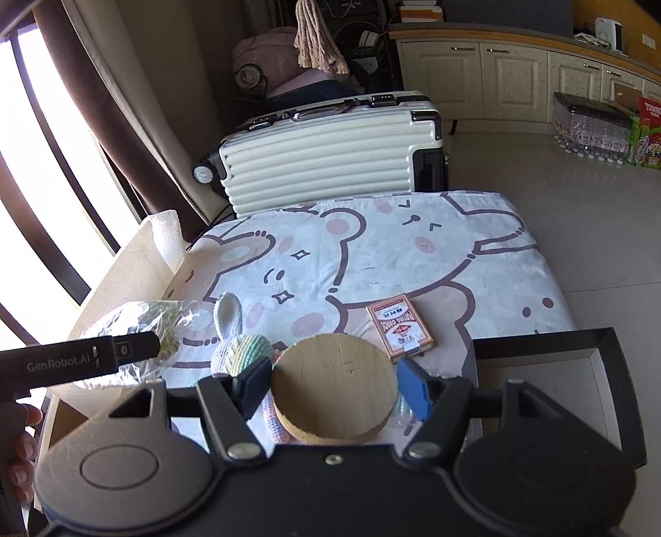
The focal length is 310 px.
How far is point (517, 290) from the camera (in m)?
0.374
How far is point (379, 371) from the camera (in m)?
0.119
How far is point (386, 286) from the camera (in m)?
0.419
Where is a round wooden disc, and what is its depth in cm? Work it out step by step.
Pixel: (334, 385)
Endpoints: (272, 392), (397, 385)
Apparent span = √((397 - 272)² + (392 - 385)²) = 125 px
Physical span ≈ 5.0 cm
Distance from the camera = focal length × physical span / apparent span = 310 × 5.0 / 125 = 12.4 cm
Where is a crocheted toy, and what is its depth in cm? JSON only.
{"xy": [237, 349], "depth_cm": 32.3}
